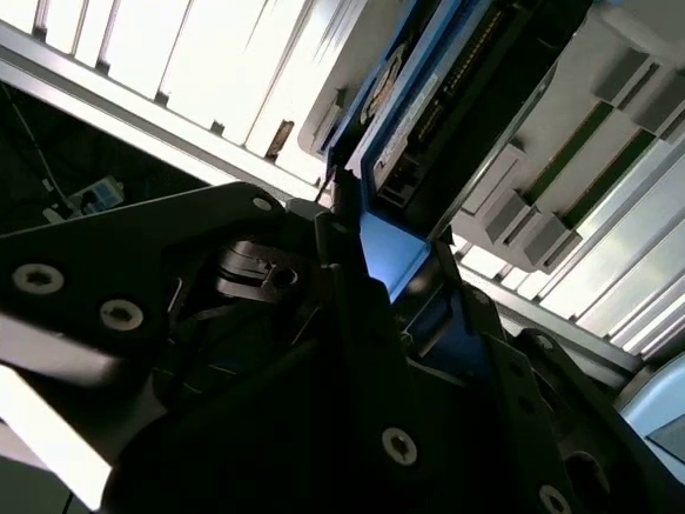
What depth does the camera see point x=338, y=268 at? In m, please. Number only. 0.096
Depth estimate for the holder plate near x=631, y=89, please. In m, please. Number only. 0.270
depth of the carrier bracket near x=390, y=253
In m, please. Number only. 0.130
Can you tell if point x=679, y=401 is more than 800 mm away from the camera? Nope
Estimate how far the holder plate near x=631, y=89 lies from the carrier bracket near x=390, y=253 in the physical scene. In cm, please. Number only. 23.2
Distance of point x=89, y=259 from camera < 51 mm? Nope
